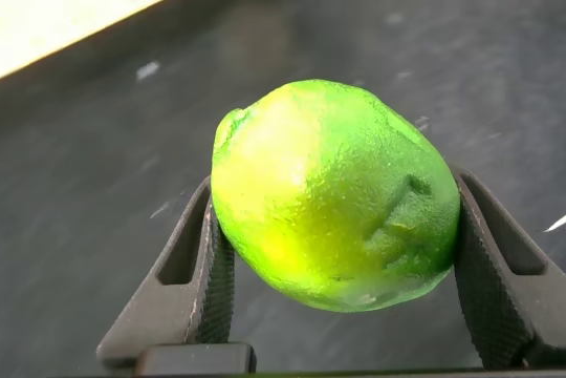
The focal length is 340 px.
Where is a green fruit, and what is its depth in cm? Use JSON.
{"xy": [336, 192], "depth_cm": 7.5}
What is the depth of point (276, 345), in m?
0.223
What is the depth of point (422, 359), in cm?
25.1
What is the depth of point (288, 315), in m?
0.224
